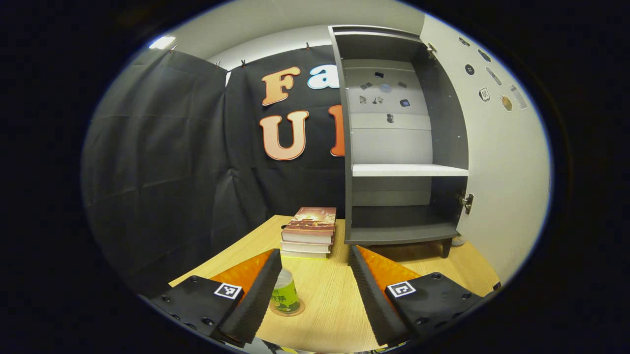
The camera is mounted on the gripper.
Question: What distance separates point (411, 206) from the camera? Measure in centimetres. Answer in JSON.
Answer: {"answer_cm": 54.8}

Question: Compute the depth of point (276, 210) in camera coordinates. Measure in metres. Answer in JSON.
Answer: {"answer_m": 1.032}

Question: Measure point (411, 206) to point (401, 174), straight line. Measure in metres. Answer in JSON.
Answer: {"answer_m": 0.336}

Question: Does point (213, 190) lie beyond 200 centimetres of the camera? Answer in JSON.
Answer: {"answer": false}

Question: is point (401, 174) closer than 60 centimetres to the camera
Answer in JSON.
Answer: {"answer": true}

